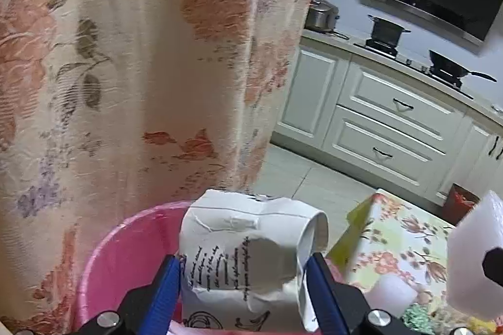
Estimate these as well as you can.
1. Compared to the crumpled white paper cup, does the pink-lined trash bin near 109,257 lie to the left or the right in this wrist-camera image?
left
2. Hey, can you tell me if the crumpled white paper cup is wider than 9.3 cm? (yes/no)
no
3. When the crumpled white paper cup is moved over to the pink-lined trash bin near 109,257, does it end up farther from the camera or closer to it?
farther
